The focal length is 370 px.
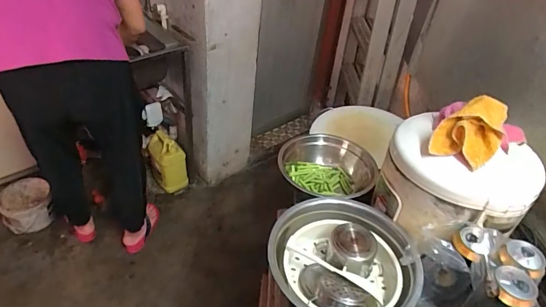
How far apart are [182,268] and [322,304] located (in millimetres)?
1198

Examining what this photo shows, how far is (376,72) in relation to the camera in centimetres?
170.7

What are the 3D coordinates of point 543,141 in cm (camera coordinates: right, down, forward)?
(56.0, -2.5, 77.3)

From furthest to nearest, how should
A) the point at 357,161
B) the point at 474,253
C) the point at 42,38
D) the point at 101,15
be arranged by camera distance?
the point at 42,38, the point at 101,15, the point at 357,161, the point at 474,253

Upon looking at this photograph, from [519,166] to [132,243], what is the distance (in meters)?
1.499

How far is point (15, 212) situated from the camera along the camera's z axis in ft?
5.475

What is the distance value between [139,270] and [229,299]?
43.7 centimetres

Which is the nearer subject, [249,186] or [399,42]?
[399,42]

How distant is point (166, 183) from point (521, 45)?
5.233 feet

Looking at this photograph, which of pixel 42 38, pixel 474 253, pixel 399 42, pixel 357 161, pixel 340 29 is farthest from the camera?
pixel 340 29

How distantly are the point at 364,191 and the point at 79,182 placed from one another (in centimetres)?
135.3

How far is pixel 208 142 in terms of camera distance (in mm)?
1911

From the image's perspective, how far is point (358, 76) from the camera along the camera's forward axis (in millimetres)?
2101

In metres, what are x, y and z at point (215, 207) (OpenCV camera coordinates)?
(-0.303, 0.283, 1.929)

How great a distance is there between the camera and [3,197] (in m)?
1.703

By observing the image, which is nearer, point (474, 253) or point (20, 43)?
point (474, 253)

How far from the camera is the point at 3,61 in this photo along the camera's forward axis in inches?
48.28

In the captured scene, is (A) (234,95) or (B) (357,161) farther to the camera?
(A) (234,95)

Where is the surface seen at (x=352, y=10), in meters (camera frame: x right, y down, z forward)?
(0.455, -0.822, 2.111)

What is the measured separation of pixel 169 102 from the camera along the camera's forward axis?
1.893 meters

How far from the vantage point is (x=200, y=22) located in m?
1.440

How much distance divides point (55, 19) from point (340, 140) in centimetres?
101.2

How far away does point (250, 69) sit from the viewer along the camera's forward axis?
164.5 cm
